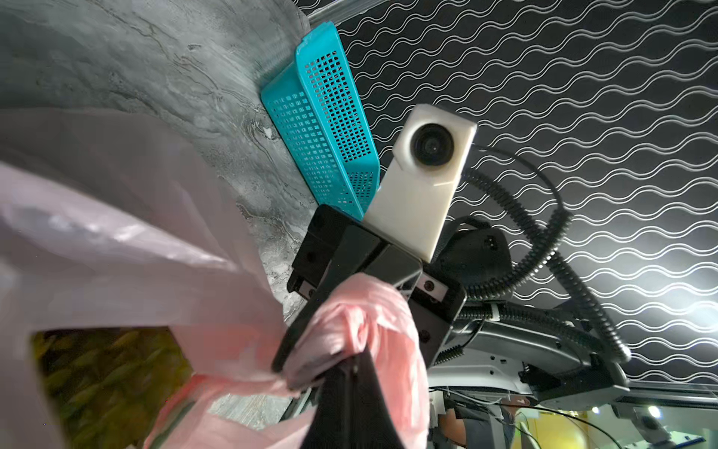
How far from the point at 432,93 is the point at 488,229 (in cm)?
53.4

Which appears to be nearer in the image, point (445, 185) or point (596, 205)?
point (445, 185)

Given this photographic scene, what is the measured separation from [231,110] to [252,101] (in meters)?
0.056

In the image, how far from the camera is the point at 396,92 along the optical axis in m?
0.679

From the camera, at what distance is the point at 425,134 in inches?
5.87

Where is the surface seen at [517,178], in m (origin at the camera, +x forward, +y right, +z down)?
(0.614, 0.402, -0.078)

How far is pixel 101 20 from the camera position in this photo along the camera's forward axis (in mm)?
226

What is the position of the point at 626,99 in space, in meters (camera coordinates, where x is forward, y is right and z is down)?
(0.517, 0.566, -0.218)

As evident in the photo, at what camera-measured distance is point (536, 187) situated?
603 millimetres

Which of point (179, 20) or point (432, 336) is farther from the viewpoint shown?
point (179, 20)

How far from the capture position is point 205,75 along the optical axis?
32.5 centimetres

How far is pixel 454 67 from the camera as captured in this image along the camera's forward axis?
621 mm

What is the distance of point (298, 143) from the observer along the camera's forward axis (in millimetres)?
451

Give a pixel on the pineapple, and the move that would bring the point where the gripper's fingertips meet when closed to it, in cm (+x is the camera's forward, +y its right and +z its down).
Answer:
(105,376), offset (4.6, -14.0, 3.6)

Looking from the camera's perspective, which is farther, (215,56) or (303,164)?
(303,164)

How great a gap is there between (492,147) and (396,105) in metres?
0.264

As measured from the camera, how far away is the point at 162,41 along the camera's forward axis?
0.277 metres

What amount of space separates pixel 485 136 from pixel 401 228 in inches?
23.07
